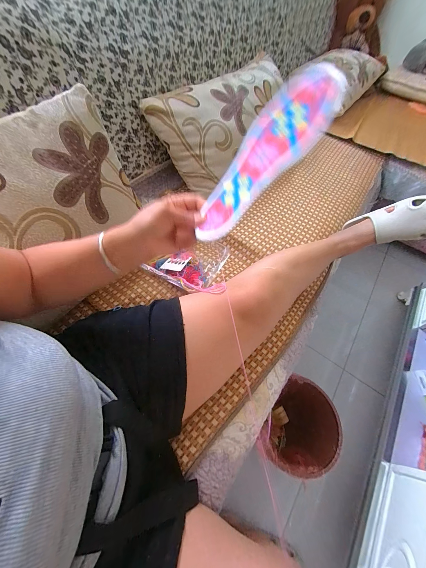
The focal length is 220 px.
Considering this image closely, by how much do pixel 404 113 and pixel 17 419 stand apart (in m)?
2.009

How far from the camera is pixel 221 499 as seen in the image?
0.402 meters

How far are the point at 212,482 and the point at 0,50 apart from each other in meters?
0.874

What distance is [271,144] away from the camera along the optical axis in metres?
0.285

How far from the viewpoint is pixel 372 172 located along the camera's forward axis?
92.3cm

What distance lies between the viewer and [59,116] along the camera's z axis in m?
0.405

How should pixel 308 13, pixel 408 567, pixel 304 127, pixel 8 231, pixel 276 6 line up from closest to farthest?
pixel 304 127, pixel 8 231, pixel 408 567, pixel 276 6, pixel 308 13

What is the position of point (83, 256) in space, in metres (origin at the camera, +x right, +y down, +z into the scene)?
(-0.193, -0.041, 0.323)

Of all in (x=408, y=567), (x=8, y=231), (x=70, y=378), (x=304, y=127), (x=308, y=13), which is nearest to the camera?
(x=70, y=378)

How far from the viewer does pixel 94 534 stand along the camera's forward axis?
24.4 cm

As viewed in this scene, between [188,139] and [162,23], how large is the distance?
32.3 centimetres

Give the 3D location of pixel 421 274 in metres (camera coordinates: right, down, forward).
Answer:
(1.183, -0.052, 1.225)

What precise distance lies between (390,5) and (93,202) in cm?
215.3

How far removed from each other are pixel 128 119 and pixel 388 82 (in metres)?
1.775

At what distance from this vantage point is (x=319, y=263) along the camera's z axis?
1.841 feet

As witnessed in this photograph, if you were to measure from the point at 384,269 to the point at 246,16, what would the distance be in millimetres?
1453

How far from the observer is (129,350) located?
36.8 centimetres

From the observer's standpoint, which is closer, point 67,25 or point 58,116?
point 58,116

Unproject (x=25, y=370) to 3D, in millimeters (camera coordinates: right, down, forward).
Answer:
(-178, 82, 205)

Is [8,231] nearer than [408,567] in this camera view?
Yes

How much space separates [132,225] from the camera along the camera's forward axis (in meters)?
0.291

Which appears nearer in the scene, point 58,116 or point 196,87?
point 58,116

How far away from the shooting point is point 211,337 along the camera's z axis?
15.39 inches
